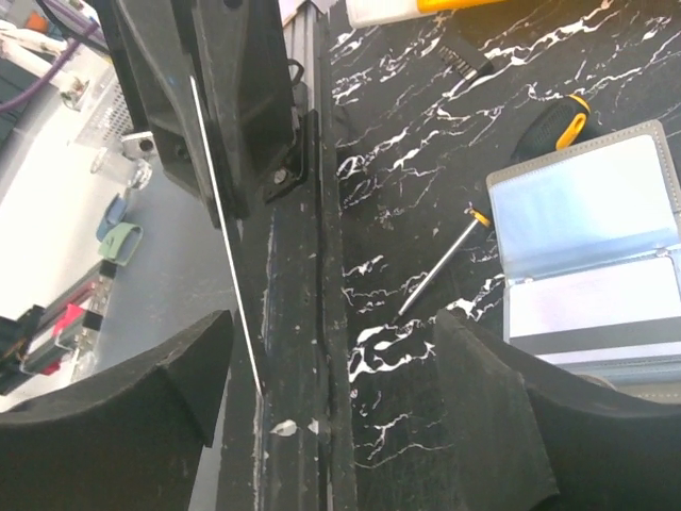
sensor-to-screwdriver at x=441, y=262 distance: 13 in.
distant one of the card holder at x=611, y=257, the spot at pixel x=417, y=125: The spot at pixel x=417, y=125.
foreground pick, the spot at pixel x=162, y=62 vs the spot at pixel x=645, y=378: The spot at pixel x=162, y=62.
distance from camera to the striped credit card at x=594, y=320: 10 in.
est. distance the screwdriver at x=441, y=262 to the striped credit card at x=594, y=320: 5 in.
